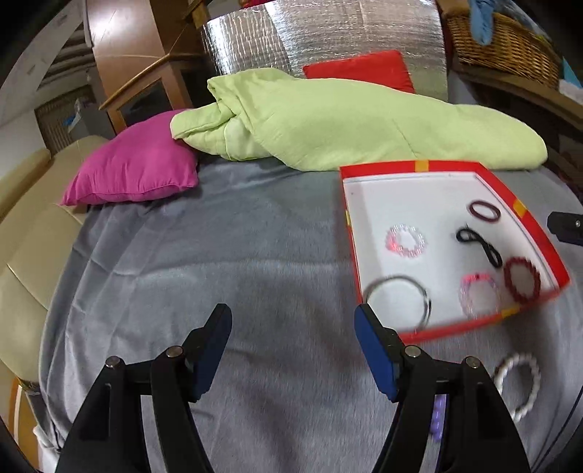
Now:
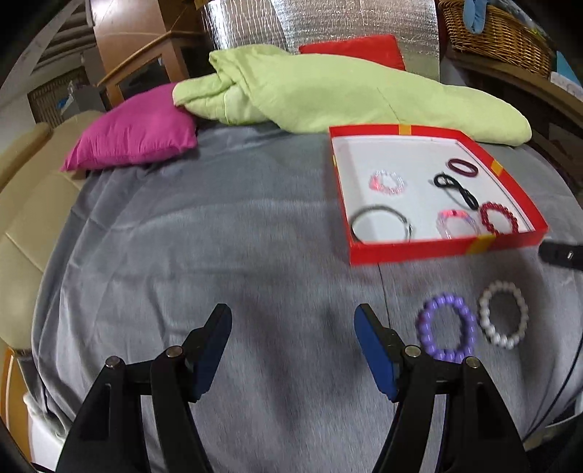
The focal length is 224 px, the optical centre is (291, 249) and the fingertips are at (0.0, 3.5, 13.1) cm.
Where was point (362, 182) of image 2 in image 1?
[377, 239]
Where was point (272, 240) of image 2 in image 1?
[279, 315]
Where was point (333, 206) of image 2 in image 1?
[345, 270]
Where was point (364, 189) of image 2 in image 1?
[380, 249]
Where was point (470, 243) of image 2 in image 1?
[493, 318]
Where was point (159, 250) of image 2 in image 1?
[161, 312]
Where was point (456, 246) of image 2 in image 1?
[478, 323]
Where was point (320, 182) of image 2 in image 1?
[331, 237]
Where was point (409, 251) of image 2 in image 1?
[430, 334]
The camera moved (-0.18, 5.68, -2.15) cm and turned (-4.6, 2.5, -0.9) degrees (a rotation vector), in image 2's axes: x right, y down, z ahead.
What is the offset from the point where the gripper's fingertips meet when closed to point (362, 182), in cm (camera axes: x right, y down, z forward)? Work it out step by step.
Same point in image 1: (377, 239)
Lens distortion: too large to triangulate
Depth: about 26.5 cm
Right of the camera: about 9.0 cm
Down from the camera: about -8.5 cm
From the fingertips = (right, down, depth) - fingertips = (9.0, -8.5, 26.5) - (0.0, 3.5, 13.1) = (9.0, -12.0, 13.4) cm
Between the fingers? no
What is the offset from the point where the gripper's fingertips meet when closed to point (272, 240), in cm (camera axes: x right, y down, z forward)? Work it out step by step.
Same point in image 1: (279, 315)
Lens distortion: small
With the camera's turn undone = (279, 315) rotated by (4.6, -2.5, 0.9) degrees = (269, 296)
Shift in y = 296 - 240 = 56 px
Pixels from centre = 296 - 249 = 47 px
Depth = (focal length * move down - pixels from centre * move ahead) / shift = (224 * 5.68 - 47 * (-2.15)) / 56 = (1272.32 - (-101.05)) / 56 = 1373.37 / 56 = 24.5 cm
Right of the camera = (x - centre x) * depth / focal length = (272 - 291) * 24.5 / 224 = -2.1 cm
Down from the camera = (y - centre y) * depth / focal length = (240 - 249) * 24.5 / 224 = -1.0 cm
From the fingertips = (right, down, depth) - fingertips = (-2.1, -1.0, 24.5) - (0.0, 3.5, 13.1) = (-2.1, -4.5, 11.4) cm
Between the fingers? no
